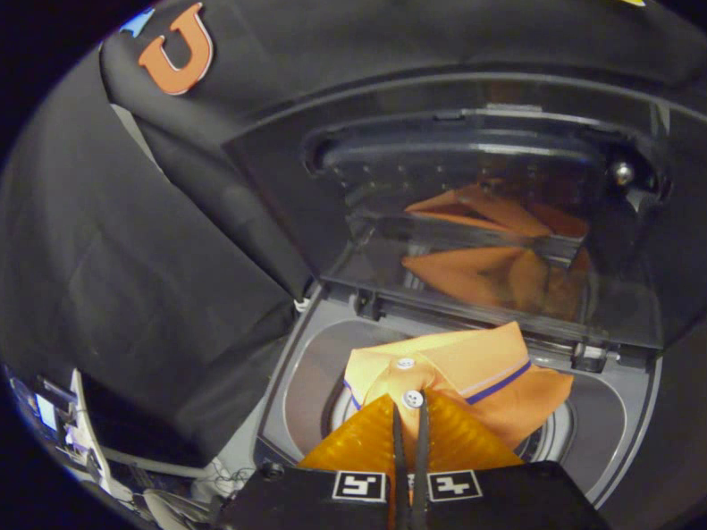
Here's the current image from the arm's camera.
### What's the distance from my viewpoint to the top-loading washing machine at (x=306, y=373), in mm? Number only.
274

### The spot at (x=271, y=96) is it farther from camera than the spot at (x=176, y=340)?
no

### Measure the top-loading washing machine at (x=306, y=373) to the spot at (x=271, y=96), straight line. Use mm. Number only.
533

